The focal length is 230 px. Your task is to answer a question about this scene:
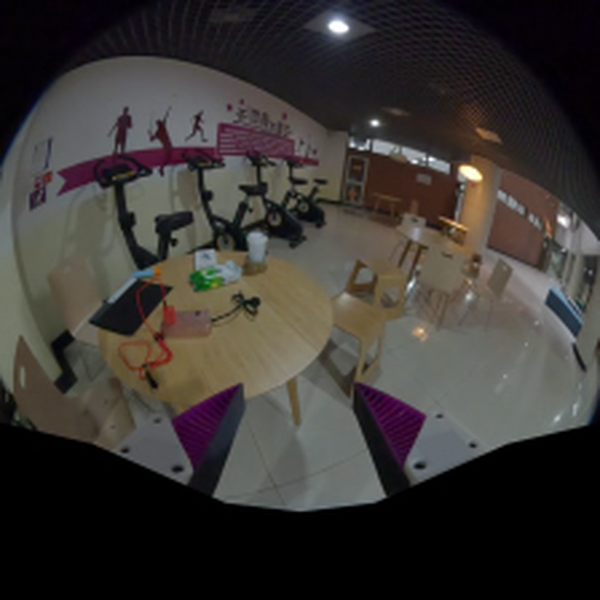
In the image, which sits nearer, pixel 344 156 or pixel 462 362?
pixel 462 362

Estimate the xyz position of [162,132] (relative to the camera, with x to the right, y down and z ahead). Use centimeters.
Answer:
(-144.9, -174.5, 161.8)

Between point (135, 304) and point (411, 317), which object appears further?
point (411, 317)

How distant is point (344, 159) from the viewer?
639.0 centimetres

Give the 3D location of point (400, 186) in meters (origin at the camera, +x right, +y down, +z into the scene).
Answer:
(3.244, -3.662, 6.461)

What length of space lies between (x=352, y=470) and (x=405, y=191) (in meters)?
7.73

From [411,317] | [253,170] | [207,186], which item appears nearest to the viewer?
[411,317]

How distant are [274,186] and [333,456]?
4.59 m

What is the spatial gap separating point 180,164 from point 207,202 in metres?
0.62

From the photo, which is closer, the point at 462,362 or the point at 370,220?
the point at 462,362

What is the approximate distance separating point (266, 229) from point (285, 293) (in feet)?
10.91

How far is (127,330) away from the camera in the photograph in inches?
23.31

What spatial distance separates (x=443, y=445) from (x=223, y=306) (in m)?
0.79

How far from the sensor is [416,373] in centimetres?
161.0

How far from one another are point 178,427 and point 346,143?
26.047ft

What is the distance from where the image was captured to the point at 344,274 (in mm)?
2940

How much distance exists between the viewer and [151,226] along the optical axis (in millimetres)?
2081

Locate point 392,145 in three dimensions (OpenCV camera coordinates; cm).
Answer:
(296.7, -493.6, 591.0)

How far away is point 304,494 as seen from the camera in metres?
0.86

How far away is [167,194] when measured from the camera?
2.12m

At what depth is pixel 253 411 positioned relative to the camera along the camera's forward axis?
4.161 feet

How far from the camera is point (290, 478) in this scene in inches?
36.75

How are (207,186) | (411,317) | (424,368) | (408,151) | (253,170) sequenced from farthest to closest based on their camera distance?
(408,151) → (253,170) → (207,186) → (411,317) → (424,368)
